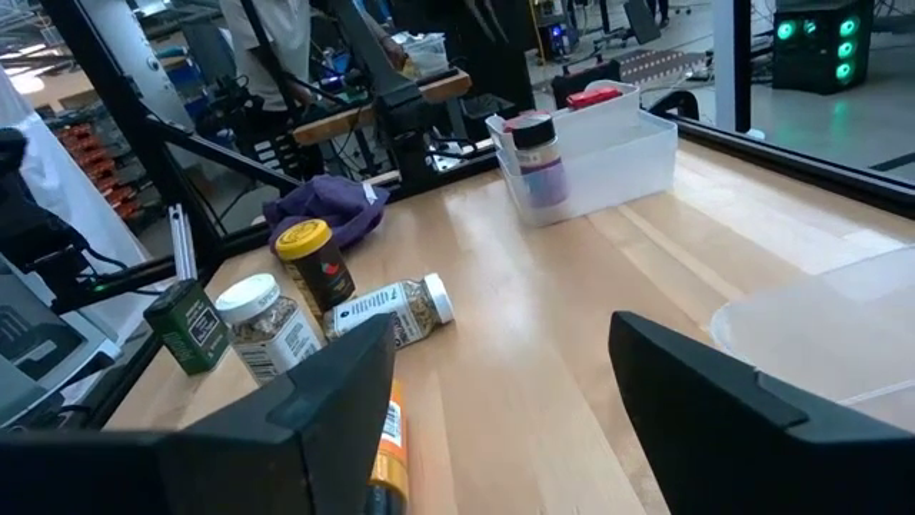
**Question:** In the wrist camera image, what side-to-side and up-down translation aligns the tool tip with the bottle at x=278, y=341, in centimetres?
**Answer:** left by 14.6 cm / down by 12.7 cm

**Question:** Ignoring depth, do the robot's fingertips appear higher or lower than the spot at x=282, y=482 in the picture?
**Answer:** higher

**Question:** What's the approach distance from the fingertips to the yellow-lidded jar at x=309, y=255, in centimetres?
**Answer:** 28.2 cm

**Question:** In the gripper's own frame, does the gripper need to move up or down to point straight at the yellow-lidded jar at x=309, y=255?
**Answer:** down

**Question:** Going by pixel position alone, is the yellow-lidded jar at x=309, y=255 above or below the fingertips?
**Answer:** above

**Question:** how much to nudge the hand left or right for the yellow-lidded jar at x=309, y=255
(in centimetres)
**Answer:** left by 14.2 cm

